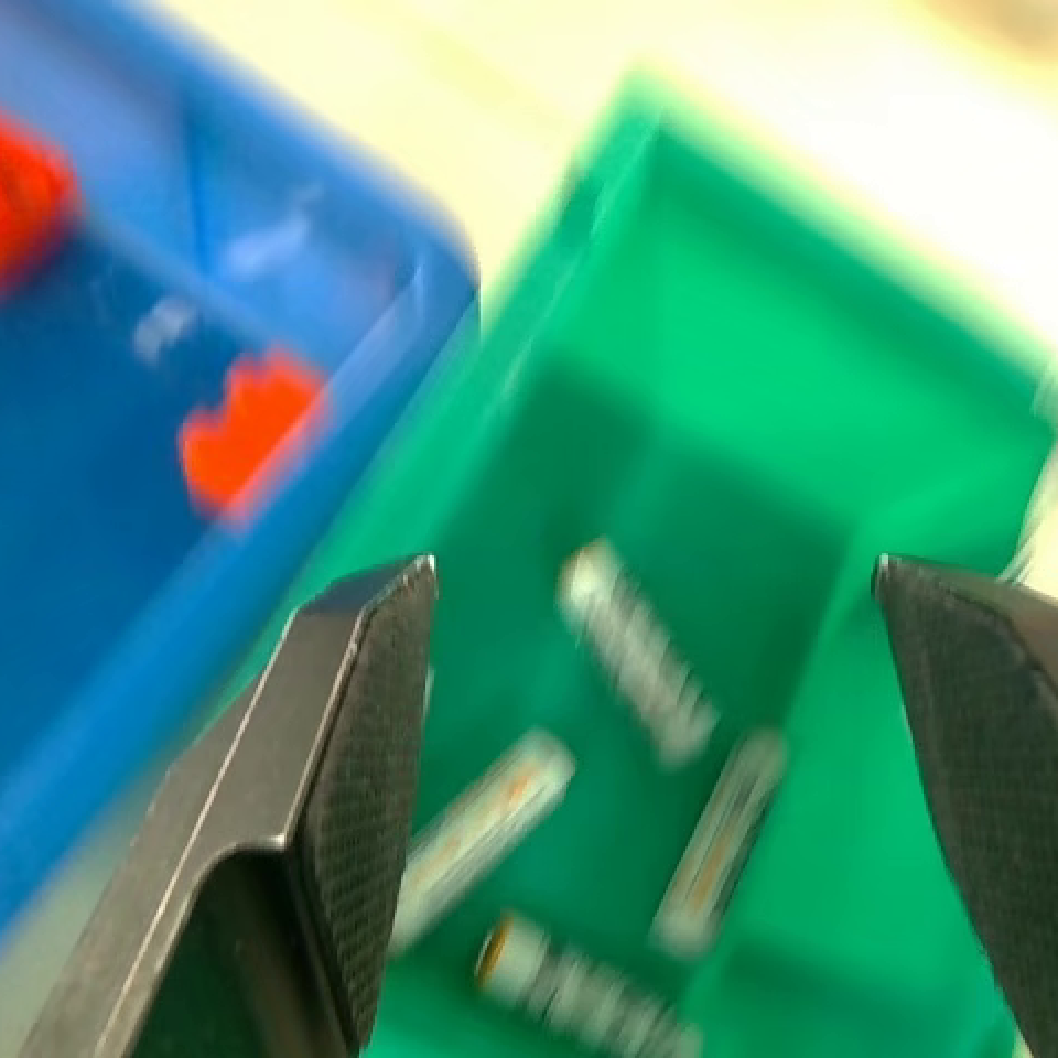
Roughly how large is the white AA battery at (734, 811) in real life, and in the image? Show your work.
Actual size ≈ 5.6 cm
Edge pixels: (674, 953), (769, 732)
Apparent size = √((769 − 674)² + (953 − 732)²) = 241 px
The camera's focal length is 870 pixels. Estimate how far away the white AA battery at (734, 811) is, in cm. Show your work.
Distance from the camera = focal length × actual size / apparent size = 870 × 5.6 / 241 = 20.2 cm
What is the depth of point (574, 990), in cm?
18.4
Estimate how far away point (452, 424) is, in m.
0.136
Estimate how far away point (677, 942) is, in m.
0.195
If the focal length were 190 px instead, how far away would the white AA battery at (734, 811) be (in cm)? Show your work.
Distance from the camera = focal length × actual size / apparent size = 190 × 5.6 / 241 = 4.4 cm
